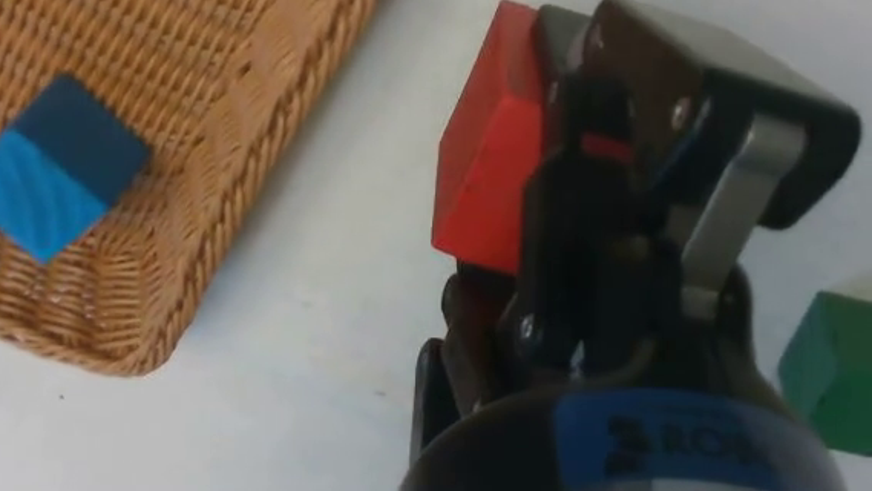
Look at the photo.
How far should the jaws open to grab the blue block @ column 63, row 163?
Answer: A grasp on the blue block @ column 63, row 163 requires a jaw opening of about 6.7 cm.
